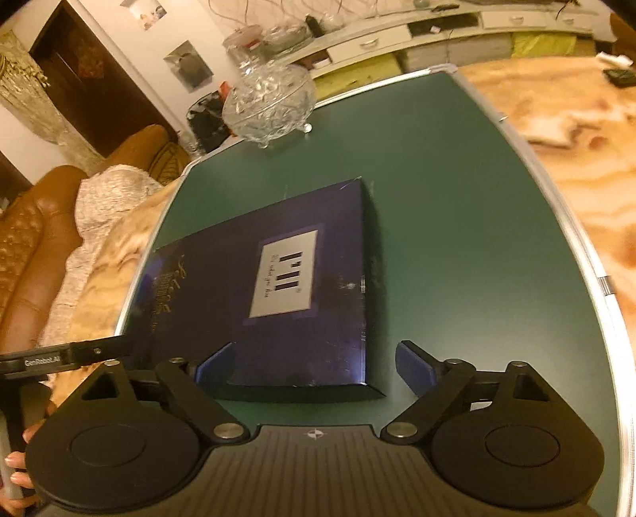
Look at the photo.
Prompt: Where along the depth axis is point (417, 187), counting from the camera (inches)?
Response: 10.4

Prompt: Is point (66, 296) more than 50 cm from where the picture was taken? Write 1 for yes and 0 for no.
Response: 1

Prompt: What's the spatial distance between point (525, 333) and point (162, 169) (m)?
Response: 1.536

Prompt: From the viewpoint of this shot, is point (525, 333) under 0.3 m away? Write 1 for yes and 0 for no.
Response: 1

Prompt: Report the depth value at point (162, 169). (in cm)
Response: 127.0

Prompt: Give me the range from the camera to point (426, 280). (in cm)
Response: 21.1

